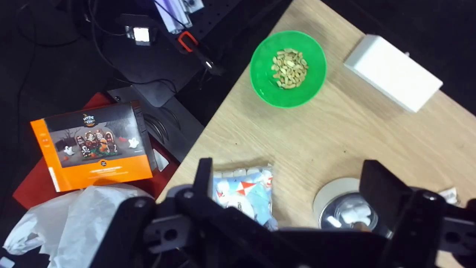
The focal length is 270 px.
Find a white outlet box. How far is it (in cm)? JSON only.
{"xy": [394, 73], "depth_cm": 56.1}
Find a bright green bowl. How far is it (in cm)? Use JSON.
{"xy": [314, 83], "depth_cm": 58.6}
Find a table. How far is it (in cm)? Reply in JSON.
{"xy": [334, 141], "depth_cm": 66.5}
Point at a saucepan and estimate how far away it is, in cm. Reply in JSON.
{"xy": [344, 205], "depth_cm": 64.5}
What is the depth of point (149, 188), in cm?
92.2
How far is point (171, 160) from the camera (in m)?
0.921
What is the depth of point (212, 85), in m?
1.365
